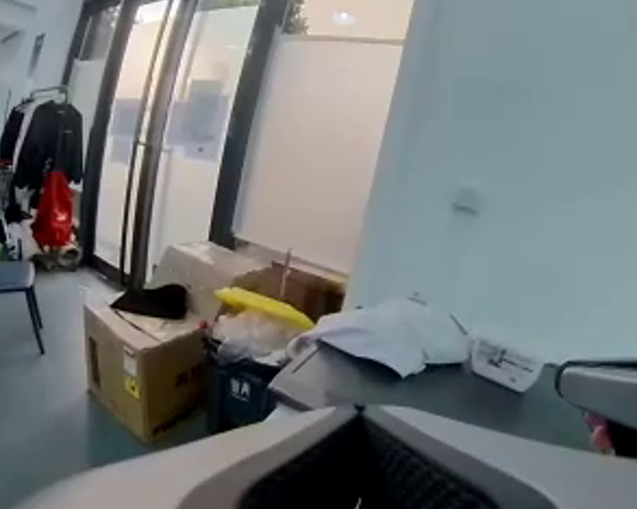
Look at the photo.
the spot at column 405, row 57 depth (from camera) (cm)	112
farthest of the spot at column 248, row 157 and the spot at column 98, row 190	spot at column 98, row 190
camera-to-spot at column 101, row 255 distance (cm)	261
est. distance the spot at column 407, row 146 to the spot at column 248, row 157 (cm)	102
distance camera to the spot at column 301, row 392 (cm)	50
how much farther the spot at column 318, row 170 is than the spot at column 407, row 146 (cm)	51
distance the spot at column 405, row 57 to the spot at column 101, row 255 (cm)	276
